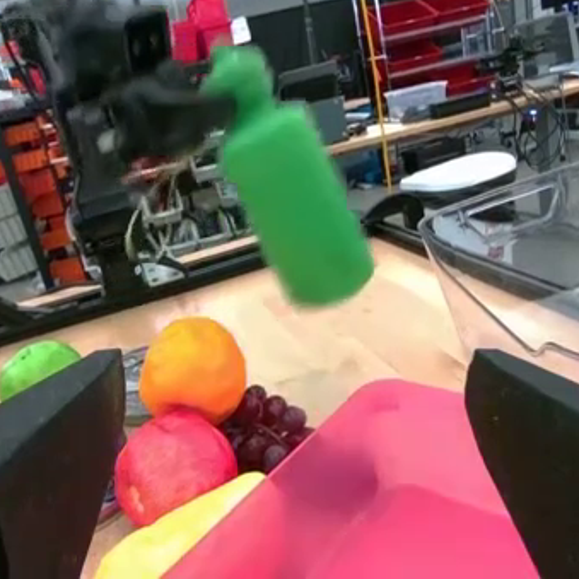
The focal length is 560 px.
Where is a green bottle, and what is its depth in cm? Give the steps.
Position in the image: (274, 154)
Edges: (222, 48), (341, 300)
Apparent size = sqrt((341 - 222)^2 + (300 - 48)^2) = 279 px
Real size: about 19.6 cm
Distance = focal length * real size / apparent size = 560 * 19.6 / 279 = 39.3 cm
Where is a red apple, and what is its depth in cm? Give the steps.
Position in the image: (175, 462)
Edges: (117, 490), (222, 432)
Apparent size = sqrt((222 - 117)^2 + (490 - 432)^2) = 120 px
Real size: about 6.9 cm
Distance = focal length * real size / apparent size = 560 * 6.9 / 120 = 32.2 cm
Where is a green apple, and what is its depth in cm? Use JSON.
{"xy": [45, 356], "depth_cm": 46.5}
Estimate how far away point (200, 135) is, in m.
0.392
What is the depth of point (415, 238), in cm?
71.0
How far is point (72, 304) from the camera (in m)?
0.743
